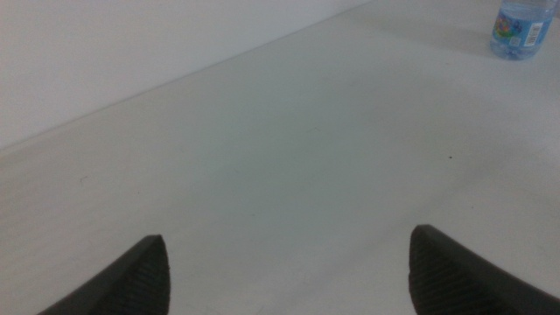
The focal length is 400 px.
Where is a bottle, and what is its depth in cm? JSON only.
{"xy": [522, 27], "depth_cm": 50.9}
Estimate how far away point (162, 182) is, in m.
0.459
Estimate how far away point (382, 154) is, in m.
0.455
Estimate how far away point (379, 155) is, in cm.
45.4
